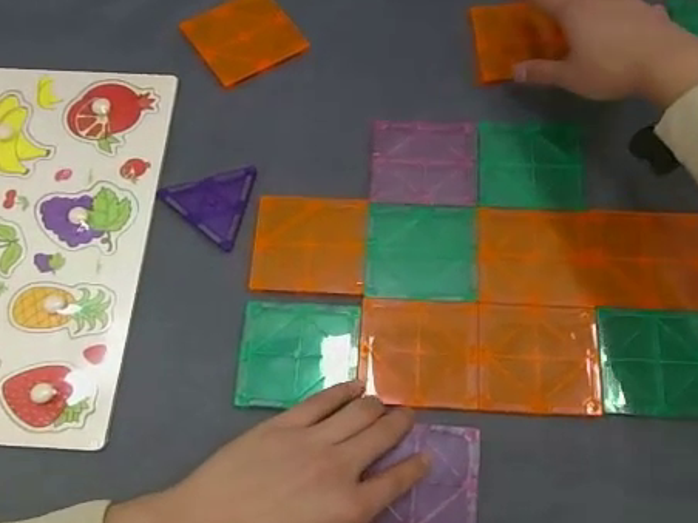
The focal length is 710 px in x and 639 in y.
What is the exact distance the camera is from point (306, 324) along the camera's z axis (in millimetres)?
457

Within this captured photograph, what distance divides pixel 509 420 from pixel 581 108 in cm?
26.1

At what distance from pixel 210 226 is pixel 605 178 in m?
0.276

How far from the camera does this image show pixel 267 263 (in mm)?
472

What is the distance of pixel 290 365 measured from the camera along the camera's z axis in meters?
0.447

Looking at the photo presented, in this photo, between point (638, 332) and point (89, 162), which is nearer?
point (638, 332)

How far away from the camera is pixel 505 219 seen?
1.600 feet

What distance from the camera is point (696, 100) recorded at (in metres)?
0.364

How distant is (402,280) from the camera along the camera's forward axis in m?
0.468

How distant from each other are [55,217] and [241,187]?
13.0 cm

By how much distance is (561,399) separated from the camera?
43.7 centimetres

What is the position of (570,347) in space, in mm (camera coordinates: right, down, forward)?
(140, 60, 450)

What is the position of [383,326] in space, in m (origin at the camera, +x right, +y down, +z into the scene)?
(0.022, 0.046, 0.458)

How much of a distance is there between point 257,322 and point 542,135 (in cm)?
25.3

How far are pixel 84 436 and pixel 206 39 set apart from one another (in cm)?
33.0

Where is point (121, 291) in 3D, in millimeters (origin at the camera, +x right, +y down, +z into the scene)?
(-151, 22, 472)

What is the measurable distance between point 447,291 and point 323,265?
0.084 m

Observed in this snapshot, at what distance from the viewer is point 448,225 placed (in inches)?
19.12

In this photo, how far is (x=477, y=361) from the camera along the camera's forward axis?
1.476ft
